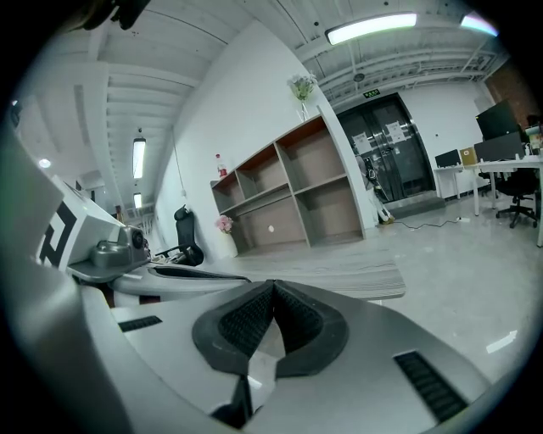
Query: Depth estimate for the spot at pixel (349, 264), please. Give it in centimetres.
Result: about 34.7 cm
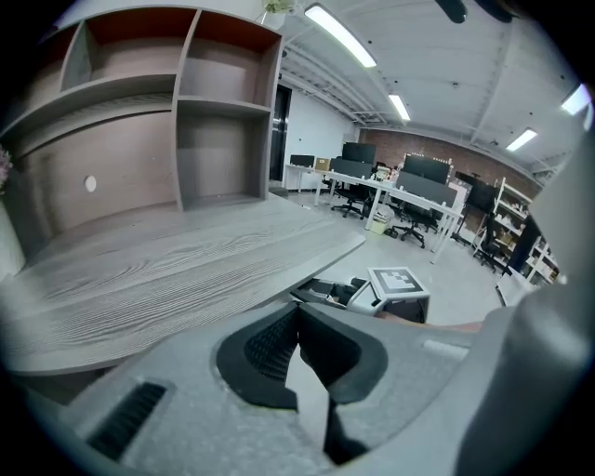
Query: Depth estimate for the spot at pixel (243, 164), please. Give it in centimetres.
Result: about 45.6 cm
